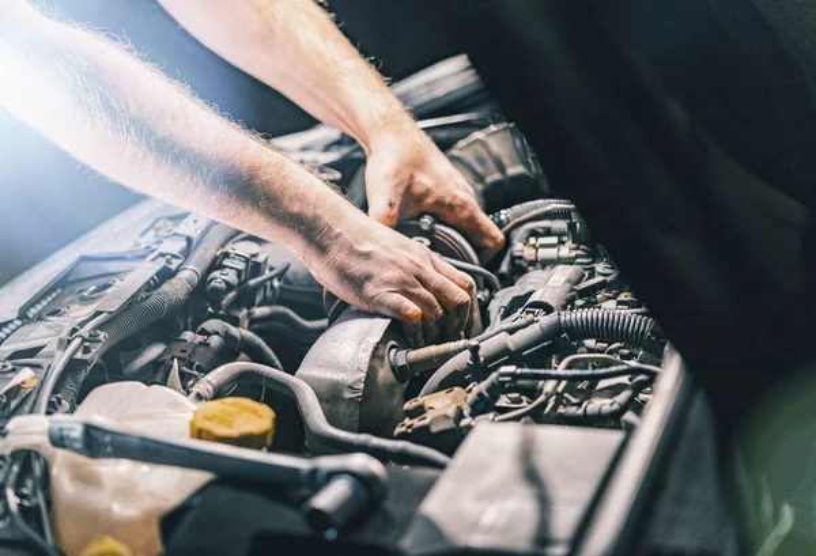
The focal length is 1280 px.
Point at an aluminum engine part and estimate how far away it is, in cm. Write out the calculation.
Location: (357, 374)
Endpoints: (346, 310), (367, 431)
Size in the image = √((367 − 346)² + (431 − 310)²) = 123 px
Real size ≈ 10.2 cm
Depth = focal length × real size / size in the image = 1280 × 10.2 / 123 = 106.1 cm
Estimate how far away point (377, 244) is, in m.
1.153
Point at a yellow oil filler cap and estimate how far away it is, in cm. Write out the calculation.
Location: (234, 423)
Endpoints: (191, 420), (274, 426)
Size in the image = √((274 − 191)² + (426 − 420)²) = 83 px
Real size ≈ 5.6 cm
Depth = focal length × real size / size in the image = 1280 × 5.6 / 83 = 86.4 cm
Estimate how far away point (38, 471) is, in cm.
89.7
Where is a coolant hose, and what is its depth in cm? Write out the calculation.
Location: (314, 416)
Endpoints: (211, 373), (445, 465)
Size in the image = √((445 − 211)² + (465 − 373)²) = 251 px
Real size ≈ 19.5 cm
Depth = focal length × real size / size in the image = 1280 × 19.5 / 251 = 99.4 cm
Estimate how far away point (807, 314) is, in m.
0.912
